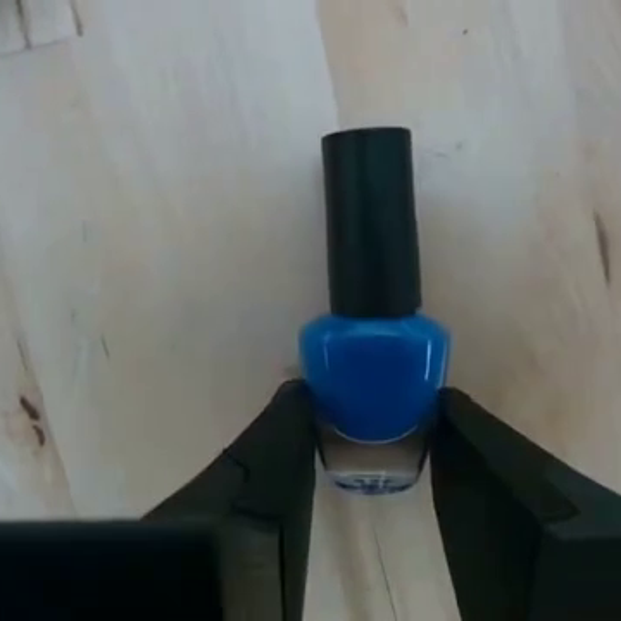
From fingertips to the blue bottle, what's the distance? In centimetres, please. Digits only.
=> 3.0
